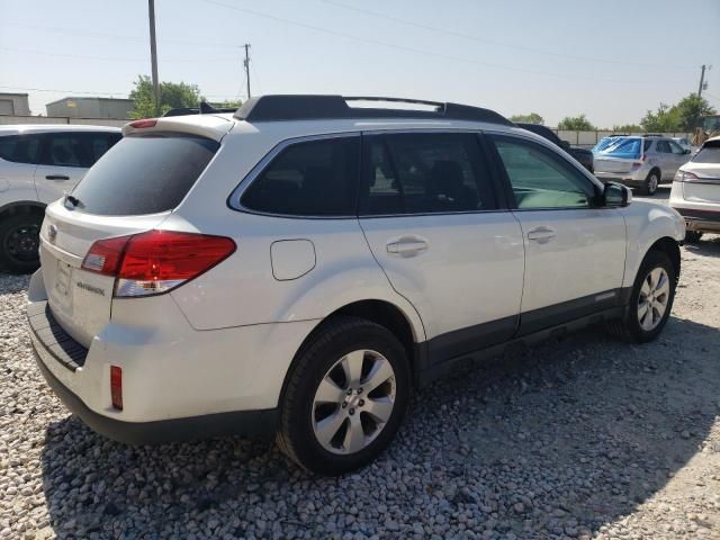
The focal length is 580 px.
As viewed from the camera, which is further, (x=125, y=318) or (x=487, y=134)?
(x=487, y=134)

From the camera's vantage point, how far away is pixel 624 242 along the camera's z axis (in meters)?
4.34

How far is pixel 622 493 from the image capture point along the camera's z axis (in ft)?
9.29

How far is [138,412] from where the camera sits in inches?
90.8

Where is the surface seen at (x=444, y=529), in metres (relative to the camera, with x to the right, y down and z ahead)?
(0.38, 1.15, 2.56)

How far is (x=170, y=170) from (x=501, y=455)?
2263mm

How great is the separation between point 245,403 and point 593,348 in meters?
3.30

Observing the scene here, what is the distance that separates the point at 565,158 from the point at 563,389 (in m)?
1.62

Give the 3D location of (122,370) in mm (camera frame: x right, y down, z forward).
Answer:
(-937, 396, 2268)

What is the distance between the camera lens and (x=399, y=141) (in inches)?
124

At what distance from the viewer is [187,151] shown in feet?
8.64

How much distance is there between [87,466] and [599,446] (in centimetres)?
278

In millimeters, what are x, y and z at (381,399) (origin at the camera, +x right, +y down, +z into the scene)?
(113, 671, 2975)

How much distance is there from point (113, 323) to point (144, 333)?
0.57 feet

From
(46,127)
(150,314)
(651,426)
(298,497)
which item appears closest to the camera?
(150,314)

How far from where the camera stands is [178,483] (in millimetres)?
2873

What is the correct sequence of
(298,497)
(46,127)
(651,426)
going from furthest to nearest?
(46,127), (651,426), (298,497)

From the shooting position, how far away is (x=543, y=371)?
427 cm

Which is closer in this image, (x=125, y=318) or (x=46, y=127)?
(x=125, y=318)

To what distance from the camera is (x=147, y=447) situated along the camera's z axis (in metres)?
3.19

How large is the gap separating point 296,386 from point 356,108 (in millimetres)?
1501

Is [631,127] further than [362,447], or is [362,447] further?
[631,127]

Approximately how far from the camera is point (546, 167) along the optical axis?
13.0ft
